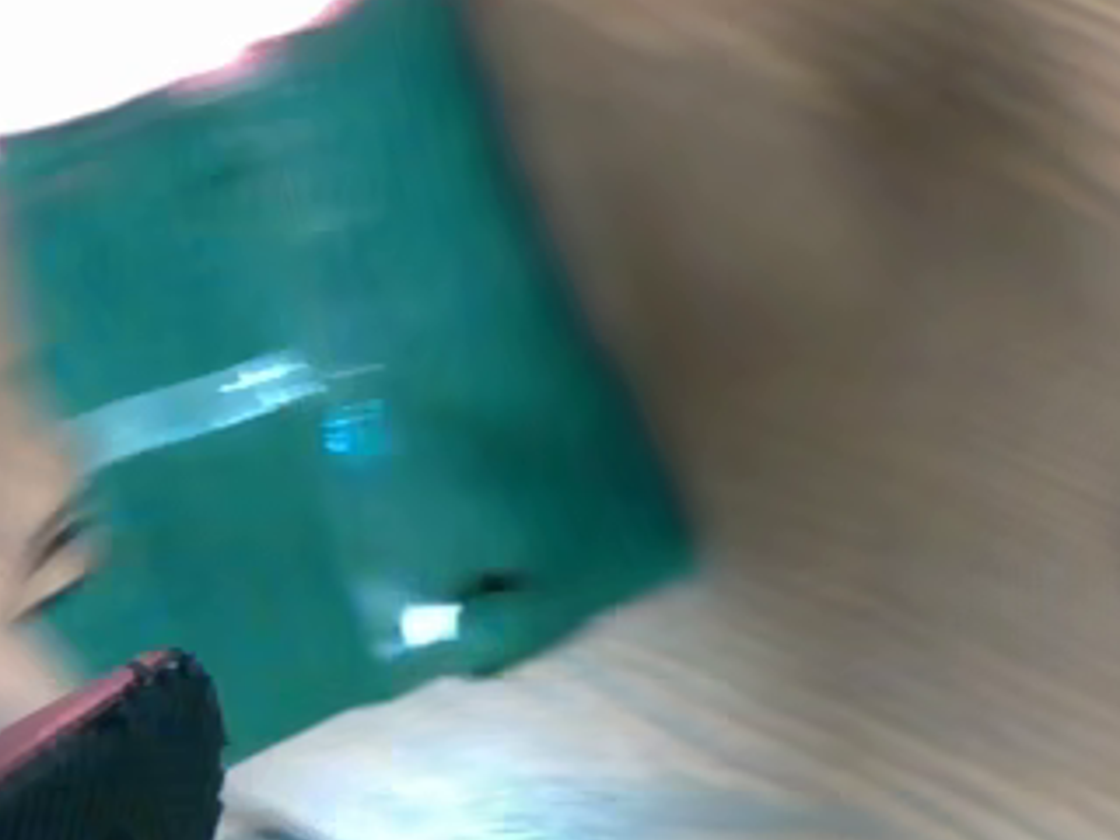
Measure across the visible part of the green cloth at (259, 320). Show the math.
Physical size ≈ 14.8 cm
Endpoints: (164, 91), (411, 686)
Apparent size = √((411 - 164)² + (686 - 91)²) = 644 px
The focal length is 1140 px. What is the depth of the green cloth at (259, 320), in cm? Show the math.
Distance from the camera = focal length × physical size / apparent size = 1140 × 14.8 / 644 = 26.2 cm
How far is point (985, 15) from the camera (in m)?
0.350
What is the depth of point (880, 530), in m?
0.307
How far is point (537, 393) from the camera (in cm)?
27.6
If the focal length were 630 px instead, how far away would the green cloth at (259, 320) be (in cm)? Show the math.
Distance from the camera = focal length × physical size / apparent size = 630 × 14.8 / 644 = 14.5 cm
